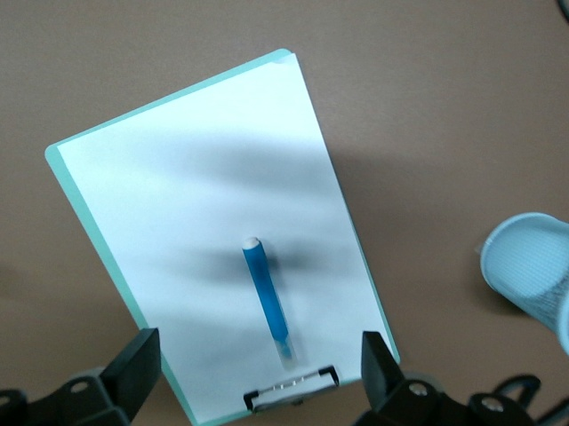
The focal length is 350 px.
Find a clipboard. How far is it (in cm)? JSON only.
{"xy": [222, 163], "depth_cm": 29.0}
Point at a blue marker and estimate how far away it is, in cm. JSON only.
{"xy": [253, 252], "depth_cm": 29.4}
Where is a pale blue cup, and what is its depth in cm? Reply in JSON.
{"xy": [524, 256], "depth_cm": 30.4}
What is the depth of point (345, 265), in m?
0.311
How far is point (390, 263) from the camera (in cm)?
31.3
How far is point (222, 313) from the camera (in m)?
0.322
